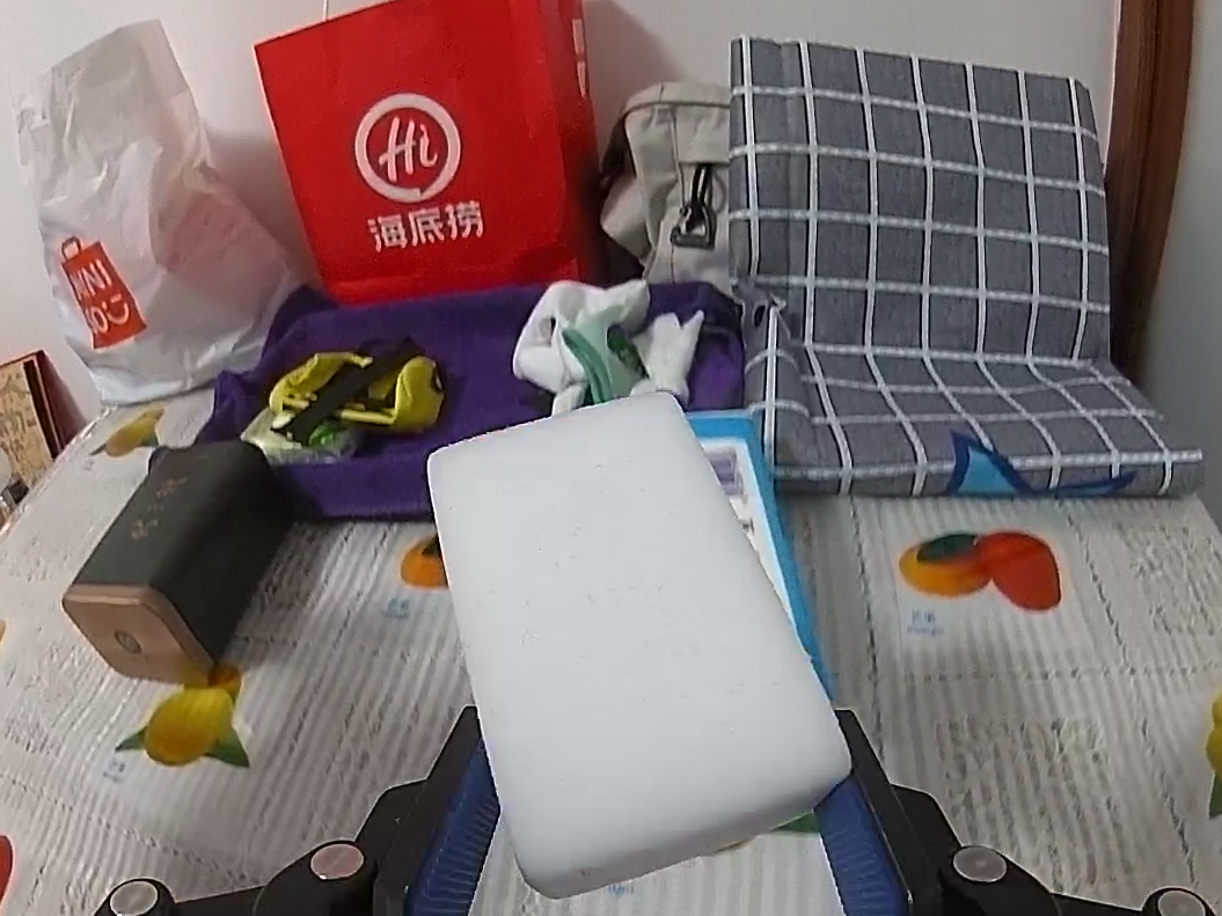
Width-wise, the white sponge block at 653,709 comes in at 0.048 m.
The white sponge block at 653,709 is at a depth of 0.098 m.
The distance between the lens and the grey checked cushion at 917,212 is 0.400 m.
